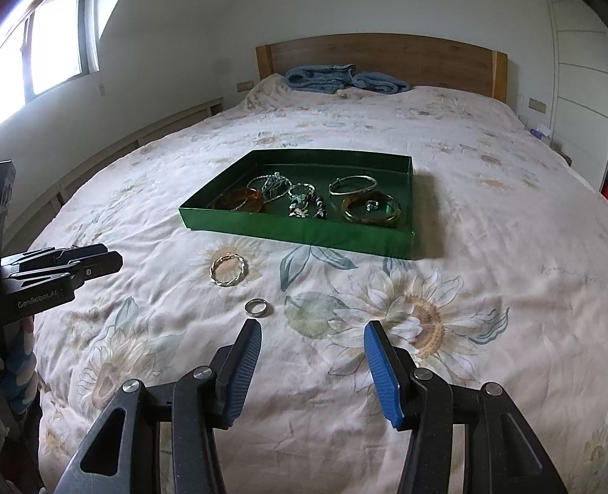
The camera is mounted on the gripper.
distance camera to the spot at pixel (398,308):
19 centimeters
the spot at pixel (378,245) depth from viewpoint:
24 centimeters
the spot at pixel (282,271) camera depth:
25 centimeters
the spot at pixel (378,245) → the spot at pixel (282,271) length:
10 centimeters
